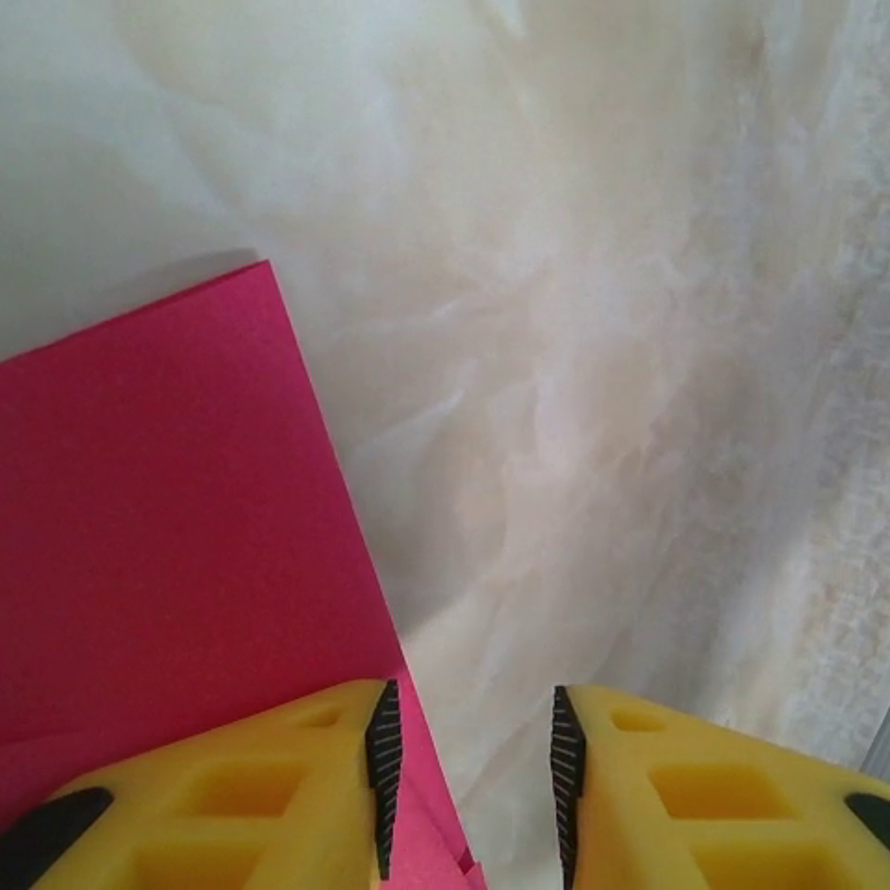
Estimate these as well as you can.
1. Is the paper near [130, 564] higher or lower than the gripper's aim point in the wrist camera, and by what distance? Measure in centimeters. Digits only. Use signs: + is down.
-3.2
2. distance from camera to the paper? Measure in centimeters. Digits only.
6.9
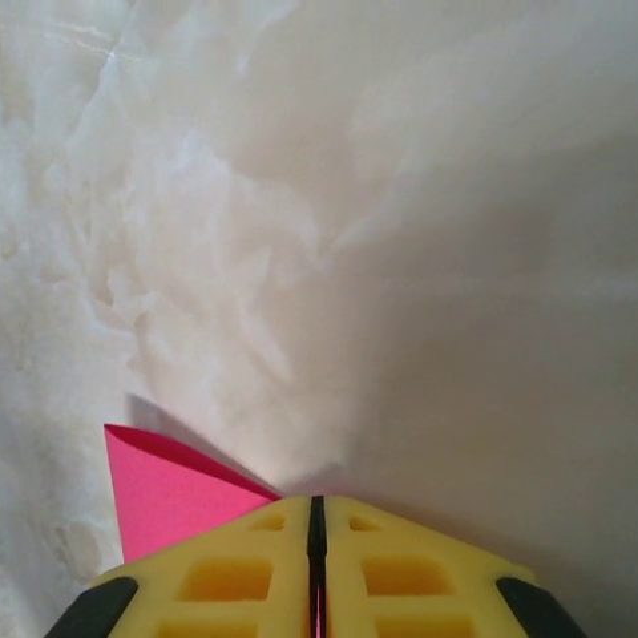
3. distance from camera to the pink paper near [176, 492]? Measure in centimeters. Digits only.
12.9
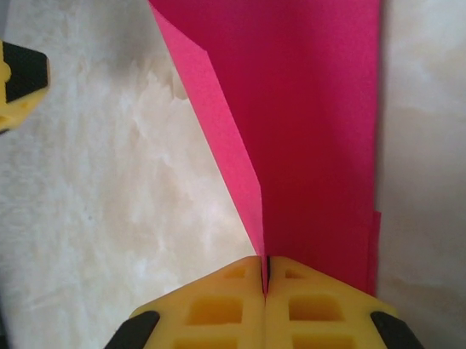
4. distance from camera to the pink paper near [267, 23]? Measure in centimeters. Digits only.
10.1
